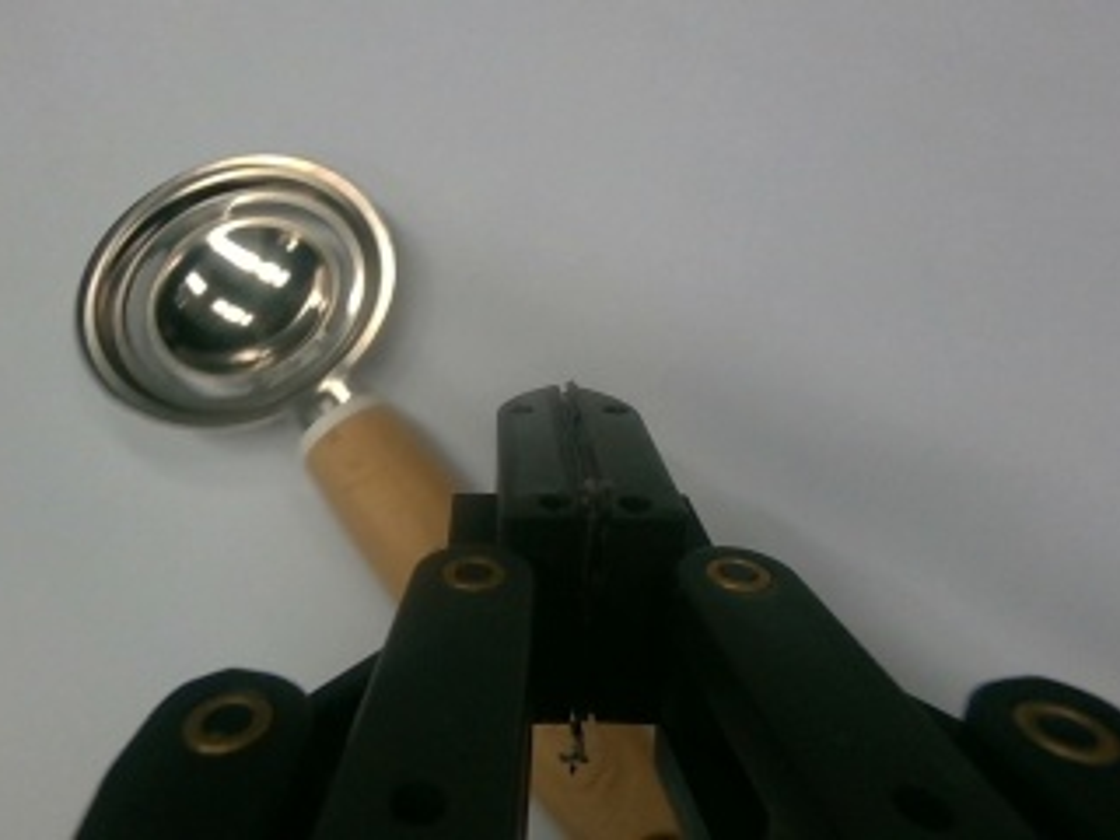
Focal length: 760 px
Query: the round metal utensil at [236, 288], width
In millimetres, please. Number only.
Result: 73
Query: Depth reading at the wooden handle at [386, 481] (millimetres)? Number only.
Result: 143
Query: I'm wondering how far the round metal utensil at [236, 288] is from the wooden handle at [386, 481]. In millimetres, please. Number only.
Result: 66
